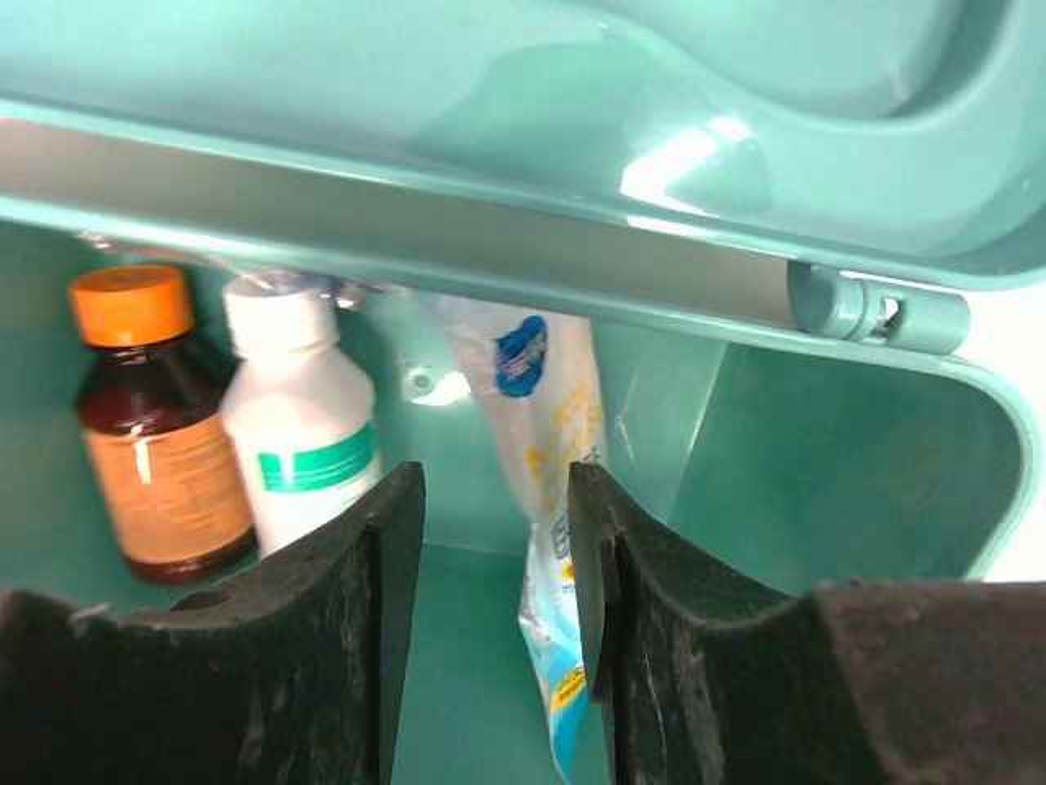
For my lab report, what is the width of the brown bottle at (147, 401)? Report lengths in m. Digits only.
0.039

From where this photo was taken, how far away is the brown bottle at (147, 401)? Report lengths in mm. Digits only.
188

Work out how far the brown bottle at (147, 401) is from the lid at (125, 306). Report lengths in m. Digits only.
0.028

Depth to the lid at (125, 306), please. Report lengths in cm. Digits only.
17.9

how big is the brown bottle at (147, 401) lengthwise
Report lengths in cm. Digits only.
10.2

